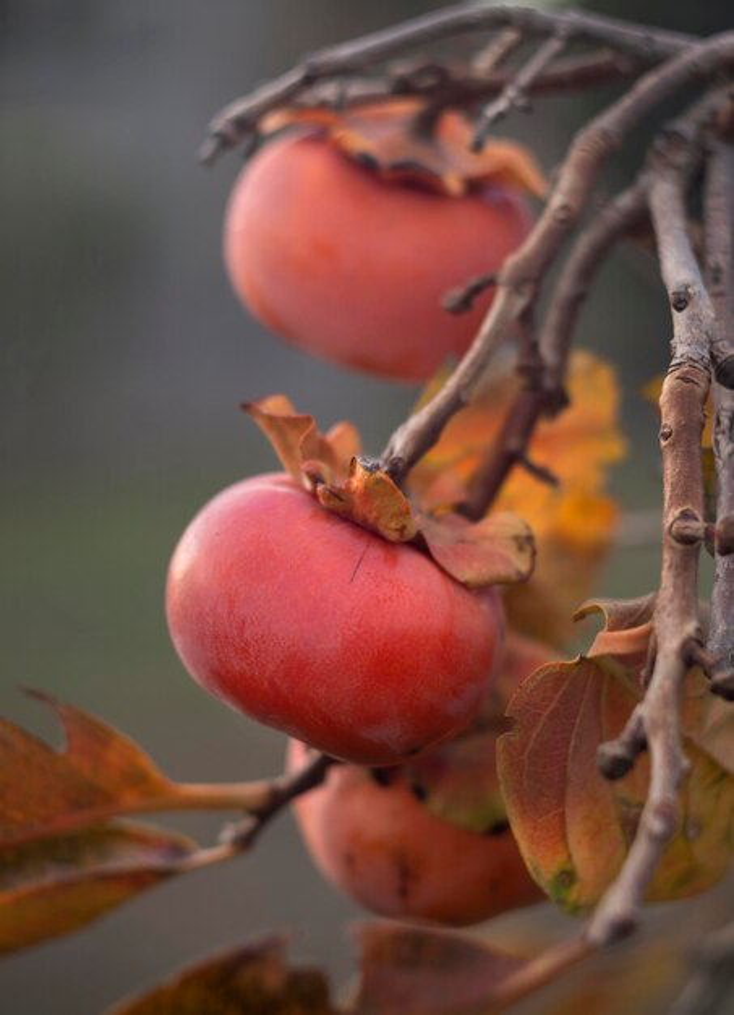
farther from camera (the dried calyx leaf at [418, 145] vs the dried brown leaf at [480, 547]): The dried calyx leaf
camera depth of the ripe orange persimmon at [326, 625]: 0.485 meters
